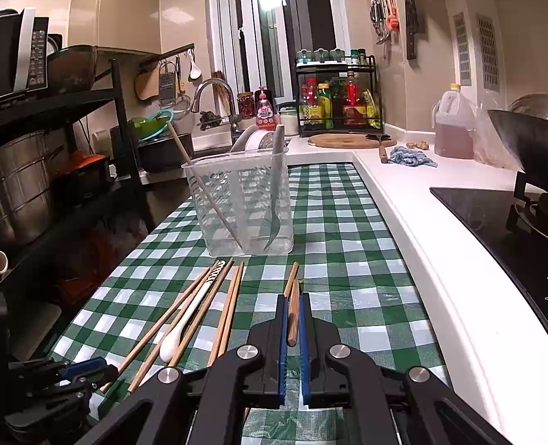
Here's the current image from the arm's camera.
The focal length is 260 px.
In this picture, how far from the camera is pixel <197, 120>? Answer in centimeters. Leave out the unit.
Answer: 137.8
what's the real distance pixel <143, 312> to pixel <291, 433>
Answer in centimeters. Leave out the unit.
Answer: 24.9
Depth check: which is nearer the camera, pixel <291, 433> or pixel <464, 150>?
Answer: pixel <291, 433>
